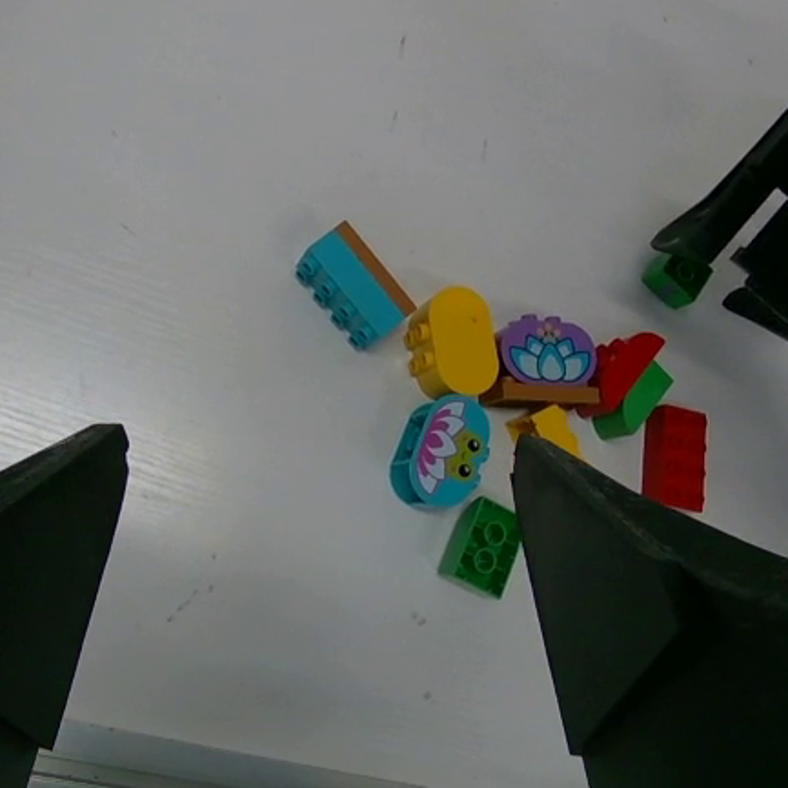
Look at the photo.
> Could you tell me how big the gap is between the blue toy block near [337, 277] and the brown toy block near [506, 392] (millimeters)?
~64 millimeters.
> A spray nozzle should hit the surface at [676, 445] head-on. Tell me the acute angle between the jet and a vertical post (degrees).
~7°.
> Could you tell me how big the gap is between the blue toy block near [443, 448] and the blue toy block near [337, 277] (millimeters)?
~42 millimeters.
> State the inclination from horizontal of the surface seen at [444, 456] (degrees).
~1°.
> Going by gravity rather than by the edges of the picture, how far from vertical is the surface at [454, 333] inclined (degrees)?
~89°.
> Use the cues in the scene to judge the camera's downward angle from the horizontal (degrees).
~68°.
